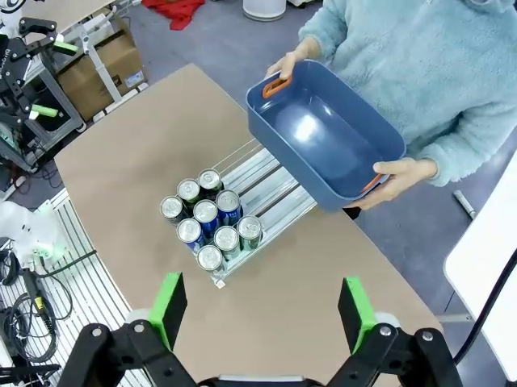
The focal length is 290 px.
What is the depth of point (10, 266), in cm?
77.0
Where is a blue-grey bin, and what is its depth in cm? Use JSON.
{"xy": [324, 133], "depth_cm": 59.5}
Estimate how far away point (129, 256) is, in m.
0.71
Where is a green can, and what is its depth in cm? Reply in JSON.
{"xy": [248, 226], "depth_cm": 59.6}
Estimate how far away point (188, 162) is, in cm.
80.3
